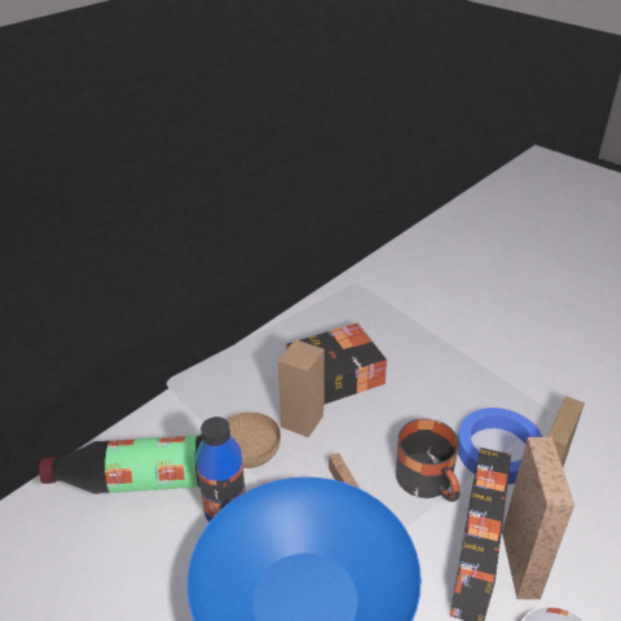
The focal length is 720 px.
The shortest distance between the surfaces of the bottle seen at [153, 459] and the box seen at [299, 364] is 95mm.
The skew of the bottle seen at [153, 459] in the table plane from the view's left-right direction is 4°.
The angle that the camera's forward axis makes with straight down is 52°.
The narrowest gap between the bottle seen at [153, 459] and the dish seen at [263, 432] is 6mm.
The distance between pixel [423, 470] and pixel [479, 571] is 152mm.
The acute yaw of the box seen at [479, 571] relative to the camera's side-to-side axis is 72°.
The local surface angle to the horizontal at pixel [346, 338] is 0°.
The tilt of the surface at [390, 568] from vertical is 50°.
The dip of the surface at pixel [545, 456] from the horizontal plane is 0°.
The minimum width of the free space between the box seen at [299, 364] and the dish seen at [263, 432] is 10mm.
